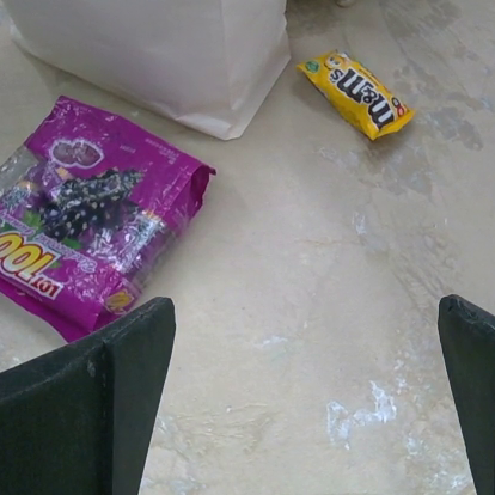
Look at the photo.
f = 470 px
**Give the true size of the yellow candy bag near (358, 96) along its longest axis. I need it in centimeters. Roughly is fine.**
11 centimetres

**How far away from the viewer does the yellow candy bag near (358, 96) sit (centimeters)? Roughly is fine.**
46 centimetres

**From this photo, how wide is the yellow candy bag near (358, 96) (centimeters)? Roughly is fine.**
5 centimetres

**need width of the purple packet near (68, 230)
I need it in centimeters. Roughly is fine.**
14 centimetres

